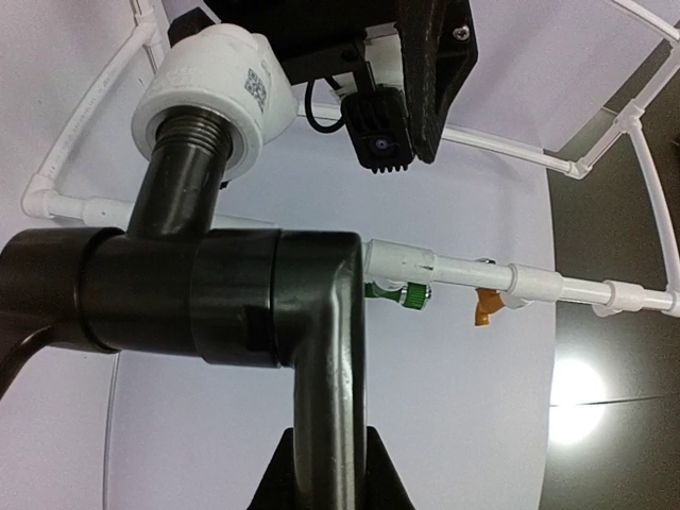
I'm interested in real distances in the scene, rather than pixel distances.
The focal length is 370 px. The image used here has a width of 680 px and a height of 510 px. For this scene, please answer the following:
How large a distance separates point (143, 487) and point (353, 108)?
75.5 cm

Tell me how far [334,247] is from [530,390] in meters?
0.801

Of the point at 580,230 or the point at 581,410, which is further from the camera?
the point at 580,230

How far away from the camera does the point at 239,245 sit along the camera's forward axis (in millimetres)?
63

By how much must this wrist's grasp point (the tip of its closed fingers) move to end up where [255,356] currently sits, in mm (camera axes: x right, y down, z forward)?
(-16, -33, -32)

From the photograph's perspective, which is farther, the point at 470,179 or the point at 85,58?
the point at 470,179

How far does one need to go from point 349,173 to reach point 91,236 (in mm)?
746

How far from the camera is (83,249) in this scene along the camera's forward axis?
6.4cm

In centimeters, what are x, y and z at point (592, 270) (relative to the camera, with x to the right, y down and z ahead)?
(67.8, 3.8, 78.9)

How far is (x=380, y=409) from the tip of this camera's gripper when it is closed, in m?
0.609

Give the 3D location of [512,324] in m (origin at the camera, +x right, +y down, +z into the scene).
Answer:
(0.388, 0.148, 0.715)

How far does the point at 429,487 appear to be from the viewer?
1.984ft

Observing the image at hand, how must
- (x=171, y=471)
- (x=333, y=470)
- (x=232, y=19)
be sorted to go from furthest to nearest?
1. (x=171, y=471)
2. (x=232, y=19)
3. (x=333, y=470)

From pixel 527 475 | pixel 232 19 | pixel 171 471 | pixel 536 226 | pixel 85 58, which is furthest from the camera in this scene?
pixel 536 226

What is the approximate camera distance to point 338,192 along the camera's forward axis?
771 millimetres

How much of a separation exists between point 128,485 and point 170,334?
0.763m

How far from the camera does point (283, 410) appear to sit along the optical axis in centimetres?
63.1

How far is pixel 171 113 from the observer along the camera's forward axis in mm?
78

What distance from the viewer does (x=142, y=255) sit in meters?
0.064

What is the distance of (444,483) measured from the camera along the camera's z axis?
607 millimetres

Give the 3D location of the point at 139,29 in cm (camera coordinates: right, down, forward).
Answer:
(-31.6, -37.2, 46.5)

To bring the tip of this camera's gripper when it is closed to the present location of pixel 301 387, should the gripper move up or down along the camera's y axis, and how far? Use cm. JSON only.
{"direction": "up", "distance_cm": 2.9}

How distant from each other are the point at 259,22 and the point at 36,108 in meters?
0.372

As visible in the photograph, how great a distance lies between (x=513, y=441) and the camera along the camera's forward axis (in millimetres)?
640

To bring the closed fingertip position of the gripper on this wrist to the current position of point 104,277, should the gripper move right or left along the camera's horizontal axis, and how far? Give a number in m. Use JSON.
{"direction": "left", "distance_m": 0.047}

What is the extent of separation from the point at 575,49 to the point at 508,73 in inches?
6.28
